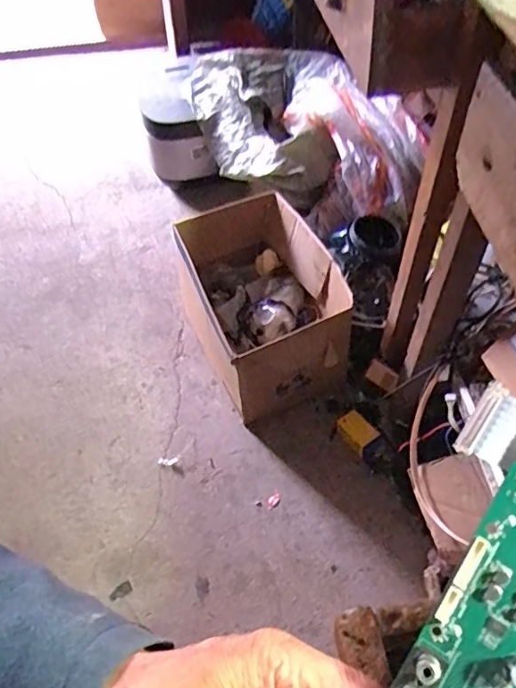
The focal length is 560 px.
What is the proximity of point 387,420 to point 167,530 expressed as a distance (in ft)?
1.538

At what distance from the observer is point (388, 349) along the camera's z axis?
1.130m

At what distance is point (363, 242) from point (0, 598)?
41.95 inches

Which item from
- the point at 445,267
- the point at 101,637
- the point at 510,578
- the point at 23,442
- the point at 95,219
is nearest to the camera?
the point at 510,578

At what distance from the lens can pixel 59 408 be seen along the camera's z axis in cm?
116.8

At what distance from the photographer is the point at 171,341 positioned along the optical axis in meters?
1.297

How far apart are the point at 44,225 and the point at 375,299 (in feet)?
2.837

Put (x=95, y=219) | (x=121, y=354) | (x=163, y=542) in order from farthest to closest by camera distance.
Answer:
(x=95, y=219)
(x=121, y=354)
(x=163, y=542)

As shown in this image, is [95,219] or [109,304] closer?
[109,304]

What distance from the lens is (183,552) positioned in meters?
1.004

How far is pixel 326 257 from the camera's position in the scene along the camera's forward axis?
43.75 inches

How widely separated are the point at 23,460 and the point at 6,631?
0.889 m

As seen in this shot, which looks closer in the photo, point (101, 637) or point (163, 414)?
point (101, 637)

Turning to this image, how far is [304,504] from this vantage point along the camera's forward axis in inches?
42.04

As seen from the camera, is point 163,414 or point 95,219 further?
point 95,219

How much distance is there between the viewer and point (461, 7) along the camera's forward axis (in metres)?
0.633

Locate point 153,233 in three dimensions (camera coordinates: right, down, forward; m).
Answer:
(-0.275, -0.292, 1.493)

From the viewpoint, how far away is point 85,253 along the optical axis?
1.457 metres

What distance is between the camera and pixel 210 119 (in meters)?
1.417

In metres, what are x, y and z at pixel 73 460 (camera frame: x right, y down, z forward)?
(-0.358, 0.227, 1.100)

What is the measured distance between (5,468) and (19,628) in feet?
2.931

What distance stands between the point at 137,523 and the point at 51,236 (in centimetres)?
79.5

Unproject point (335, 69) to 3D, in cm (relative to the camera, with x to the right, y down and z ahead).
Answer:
(18.8, -66.6, 135.9)
